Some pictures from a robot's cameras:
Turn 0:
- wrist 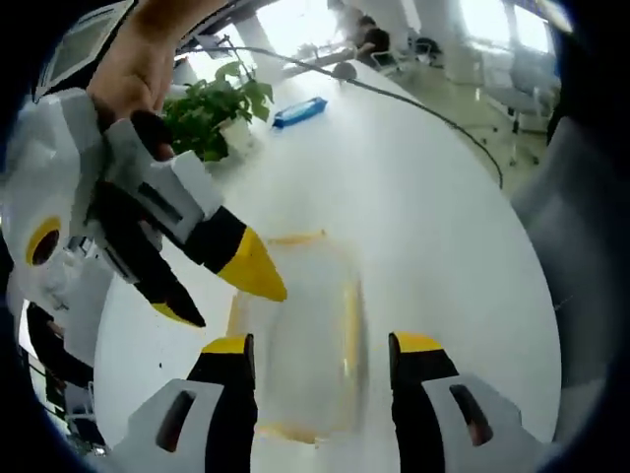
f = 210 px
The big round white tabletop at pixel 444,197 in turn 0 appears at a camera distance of 0.253 metres.
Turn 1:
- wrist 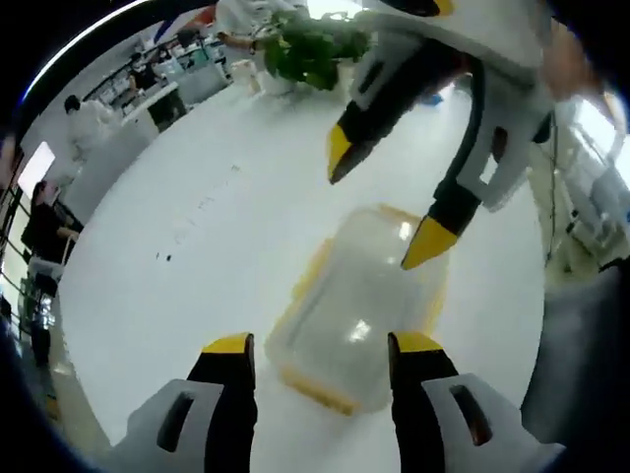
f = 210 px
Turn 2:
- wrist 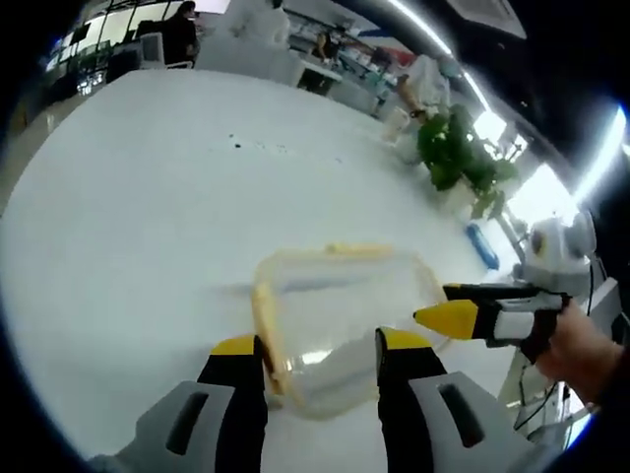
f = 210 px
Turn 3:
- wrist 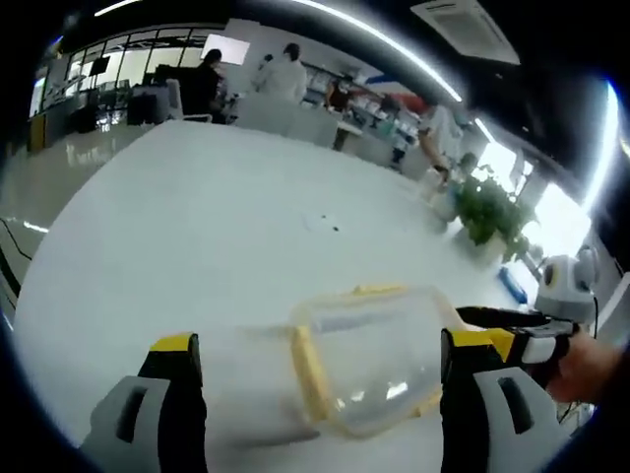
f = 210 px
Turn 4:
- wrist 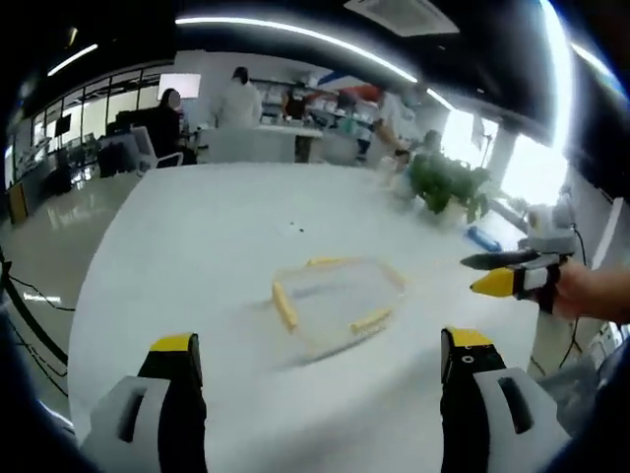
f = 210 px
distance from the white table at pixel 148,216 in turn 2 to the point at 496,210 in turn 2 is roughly 0.823 metres
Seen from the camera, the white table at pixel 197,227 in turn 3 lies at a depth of 0.243 metres.
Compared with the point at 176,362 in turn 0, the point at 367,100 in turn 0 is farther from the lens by 0.297 metres.
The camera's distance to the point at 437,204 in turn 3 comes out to 0.746 metres.
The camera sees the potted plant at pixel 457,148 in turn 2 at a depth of 0.431 metres.
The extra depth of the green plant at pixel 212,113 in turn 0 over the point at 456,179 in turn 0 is 0.136 metres.
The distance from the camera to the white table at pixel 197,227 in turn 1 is 0.297 metres.
